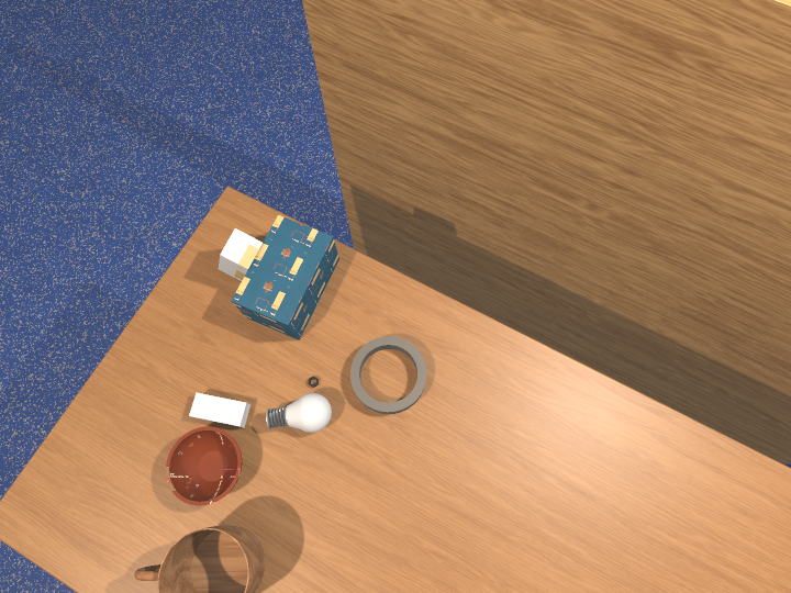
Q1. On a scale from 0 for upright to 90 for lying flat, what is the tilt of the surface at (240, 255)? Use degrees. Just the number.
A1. 69

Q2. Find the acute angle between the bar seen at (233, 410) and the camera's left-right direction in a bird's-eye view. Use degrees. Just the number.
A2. 11

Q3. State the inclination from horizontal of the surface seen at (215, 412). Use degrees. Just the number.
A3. 0

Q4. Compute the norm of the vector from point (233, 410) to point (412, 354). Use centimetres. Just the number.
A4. 24.1

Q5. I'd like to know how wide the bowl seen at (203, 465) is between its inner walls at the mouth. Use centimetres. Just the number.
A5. 8.3

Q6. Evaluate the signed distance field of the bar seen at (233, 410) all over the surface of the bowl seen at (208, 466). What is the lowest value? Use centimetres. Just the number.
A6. 1.1

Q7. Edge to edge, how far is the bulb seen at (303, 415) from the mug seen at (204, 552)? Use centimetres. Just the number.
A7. 11.8

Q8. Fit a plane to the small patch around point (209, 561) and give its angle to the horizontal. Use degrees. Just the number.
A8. 0

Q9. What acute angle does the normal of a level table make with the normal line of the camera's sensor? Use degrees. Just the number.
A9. 19

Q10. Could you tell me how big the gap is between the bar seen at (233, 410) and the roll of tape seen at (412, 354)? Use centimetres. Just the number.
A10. 13.7

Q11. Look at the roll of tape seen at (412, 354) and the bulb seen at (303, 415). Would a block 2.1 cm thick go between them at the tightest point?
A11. Yes

